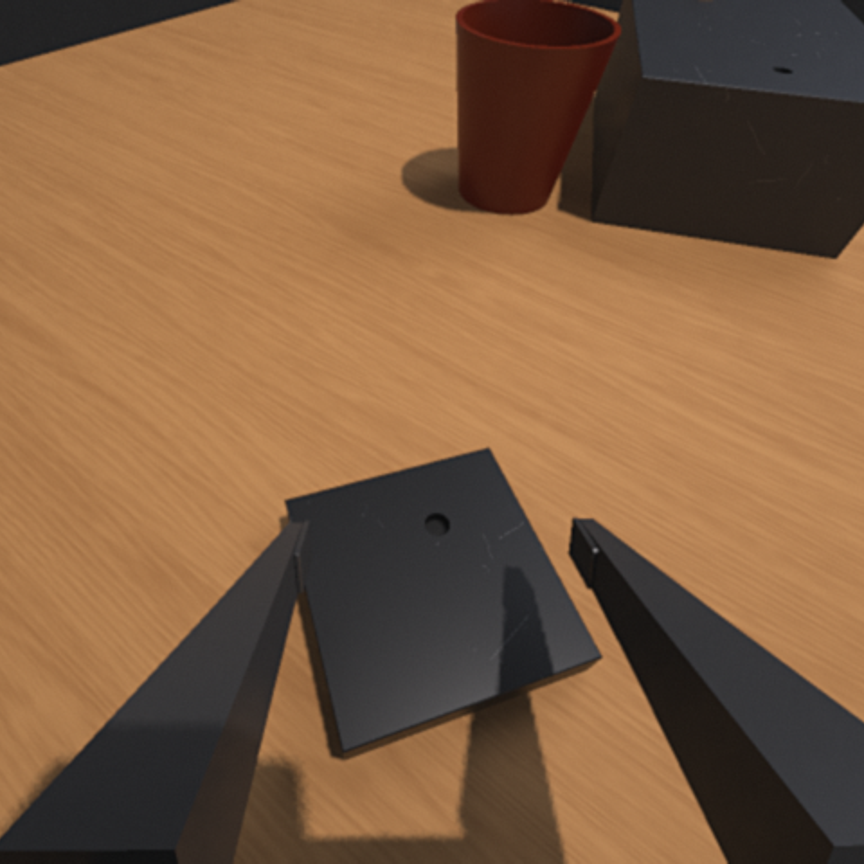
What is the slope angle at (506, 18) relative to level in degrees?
82
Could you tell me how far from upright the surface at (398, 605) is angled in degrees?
90
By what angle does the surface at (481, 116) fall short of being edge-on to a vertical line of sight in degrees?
8
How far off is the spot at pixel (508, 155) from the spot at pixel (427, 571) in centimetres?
23
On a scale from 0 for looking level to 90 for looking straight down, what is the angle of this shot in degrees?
52
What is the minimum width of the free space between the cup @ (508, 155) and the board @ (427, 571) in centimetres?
18
